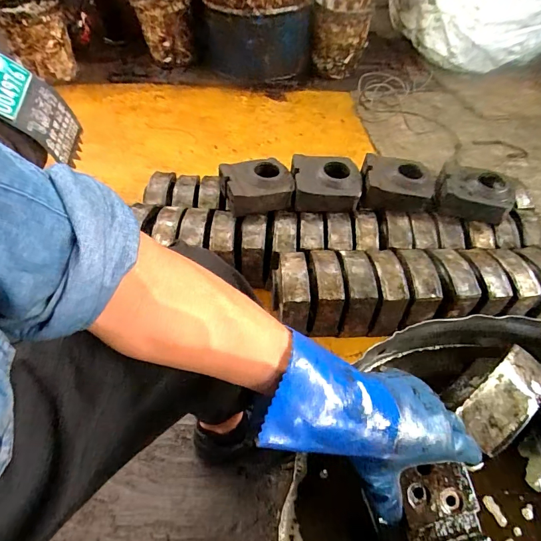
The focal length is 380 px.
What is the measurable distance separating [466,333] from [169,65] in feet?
7.07

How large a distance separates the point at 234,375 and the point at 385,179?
87.0cm

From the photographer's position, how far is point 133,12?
210.5cm

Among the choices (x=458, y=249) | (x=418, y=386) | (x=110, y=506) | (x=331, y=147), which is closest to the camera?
(x=418, y=386)

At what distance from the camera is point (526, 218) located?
3.560 ft

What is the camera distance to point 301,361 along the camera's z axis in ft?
1.03

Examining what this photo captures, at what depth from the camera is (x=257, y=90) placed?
2106mm

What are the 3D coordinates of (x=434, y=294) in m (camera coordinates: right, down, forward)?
(0.382, 0.055, 0.888)

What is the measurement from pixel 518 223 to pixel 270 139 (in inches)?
39.86

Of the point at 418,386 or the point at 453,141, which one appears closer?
the point at 418,386

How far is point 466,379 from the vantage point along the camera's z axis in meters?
0.49

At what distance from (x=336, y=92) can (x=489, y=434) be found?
6.427ft

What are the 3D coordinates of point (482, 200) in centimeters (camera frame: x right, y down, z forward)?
(58.1, -19.3, 104.7)

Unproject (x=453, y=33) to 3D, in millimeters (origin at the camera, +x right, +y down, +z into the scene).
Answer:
(1072, -1387, 2232)

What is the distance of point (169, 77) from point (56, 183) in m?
2.14

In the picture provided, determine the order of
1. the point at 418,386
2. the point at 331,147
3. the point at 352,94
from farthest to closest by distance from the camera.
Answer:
the point at 352,94 > the point at 331,147 > the point at 418,386

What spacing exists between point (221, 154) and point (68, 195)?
4.715ft

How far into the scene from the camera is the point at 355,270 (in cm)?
91.6

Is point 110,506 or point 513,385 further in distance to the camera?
point 110,506

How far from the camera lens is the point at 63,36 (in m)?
2.02

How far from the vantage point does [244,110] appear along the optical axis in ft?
6.21

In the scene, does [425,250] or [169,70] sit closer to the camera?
[425,250]

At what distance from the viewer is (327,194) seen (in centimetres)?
102.4
